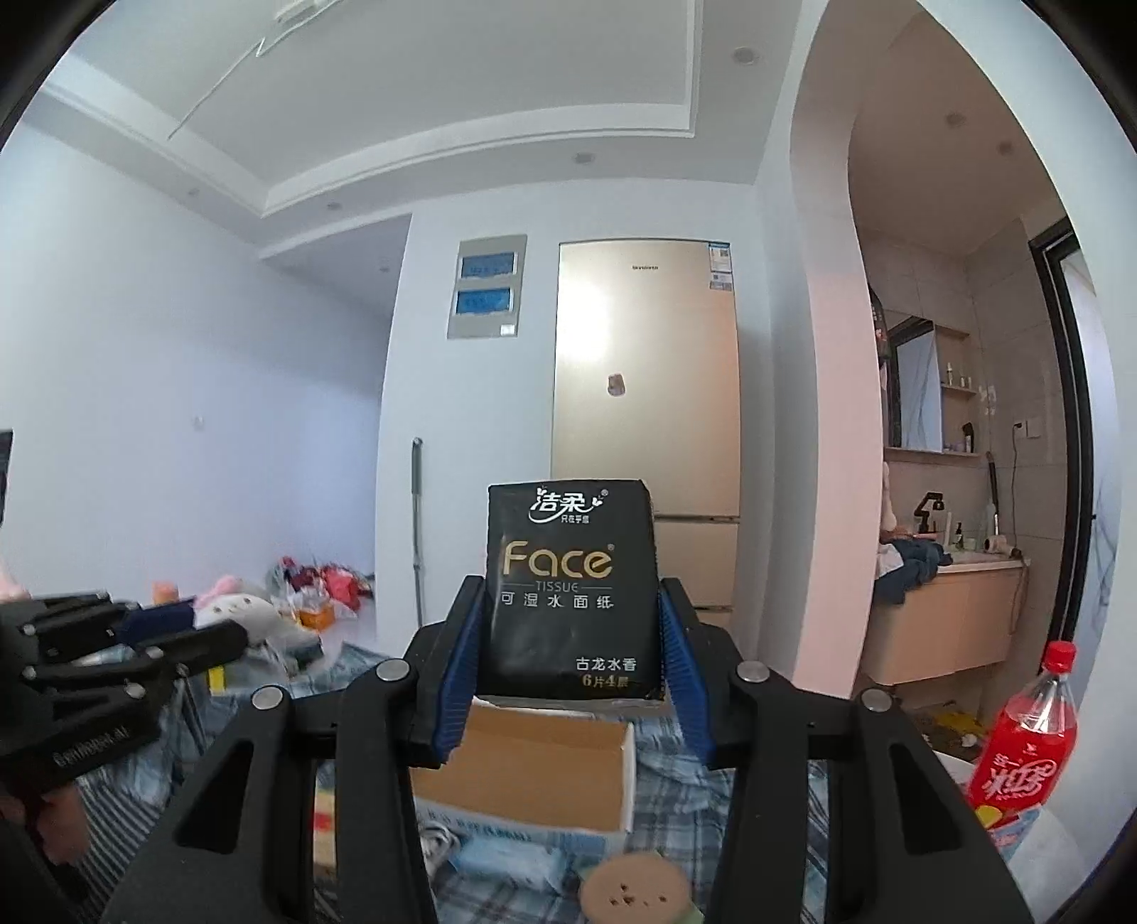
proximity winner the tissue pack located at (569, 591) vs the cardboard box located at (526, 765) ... the tissue pack
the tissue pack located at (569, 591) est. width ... 0.045m
